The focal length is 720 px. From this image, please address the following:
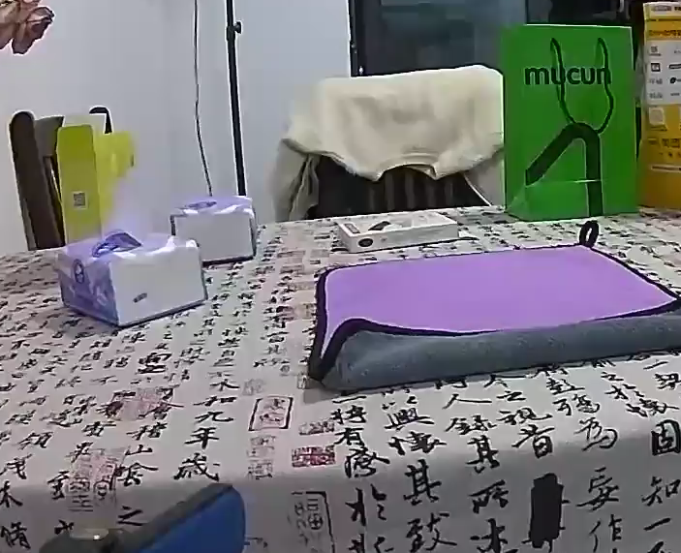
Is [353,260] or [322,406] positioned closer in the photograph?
[322,406]

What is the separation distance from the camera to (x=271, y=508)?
346 mm

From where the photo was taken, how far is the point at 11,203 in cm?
116.1

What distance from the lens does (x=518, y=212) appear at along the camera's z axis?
0.983 m

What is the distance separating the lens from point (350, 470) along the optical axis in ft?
1.133

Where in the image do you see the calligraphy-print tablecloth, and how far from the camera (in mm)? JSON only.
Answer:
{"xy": [481, 461], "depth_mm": 342}

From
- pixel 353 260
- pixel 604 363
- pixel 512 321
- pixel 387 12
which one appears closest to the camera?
pixel 604 363

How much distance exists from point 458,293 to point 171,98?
1651mm

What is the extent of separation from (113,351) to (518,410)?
33.6cm

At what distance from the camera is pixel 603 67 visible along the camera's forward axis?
913 millimetres

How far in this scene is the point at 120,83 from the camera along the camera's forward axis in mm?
1728

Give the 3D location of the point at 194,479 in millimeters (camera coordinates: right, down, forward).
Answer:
(-76, 100, 348)

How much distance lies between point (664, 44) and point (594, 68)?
114 mm

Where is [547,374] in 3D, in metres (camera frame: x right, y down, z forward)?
(0.126, 0.060, 0.427)

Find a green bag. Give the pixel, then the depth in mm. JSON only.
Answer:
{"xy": [569, 122], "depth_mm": 930}

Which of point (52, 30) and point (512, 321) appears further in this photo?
point (52, 30)

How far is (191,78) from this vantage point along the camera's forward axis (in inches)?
81.54

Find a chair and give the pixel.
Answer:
(397, 194)

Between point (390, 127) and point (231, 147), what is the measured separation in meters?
0.583

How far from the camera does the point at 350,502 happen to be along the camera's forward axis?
345mm
